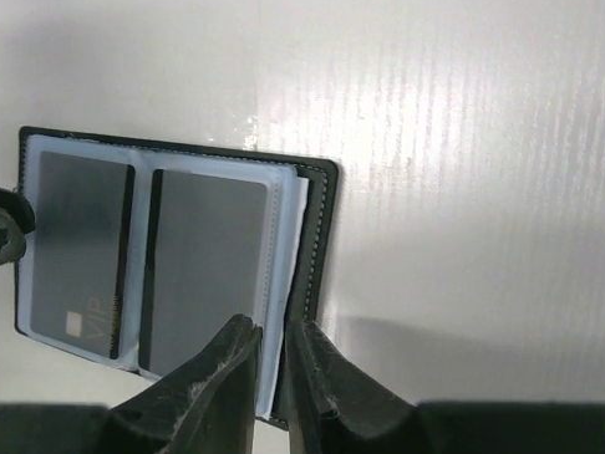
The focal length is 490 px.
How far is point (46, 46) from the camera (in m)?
0.223
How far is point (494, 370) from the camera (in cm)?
16.1
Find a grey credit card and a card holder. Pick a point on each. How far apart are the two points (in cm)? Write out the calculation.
Grey credit card: pixel (85, 203), depth ≈ 21.4 cm
Card holder: pixel (162, 240), depth ≈ 19.8 cm
Gap in the image plane ≈ 4.2 cm
Depth gap = 21.4 − 19.8 = 1.6 cm
Straight-line distance = √(gap in the image plane² + depth gap²) = √(4.2² + 1.6²) = 4.5 cm
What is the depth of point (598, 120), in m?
0.143
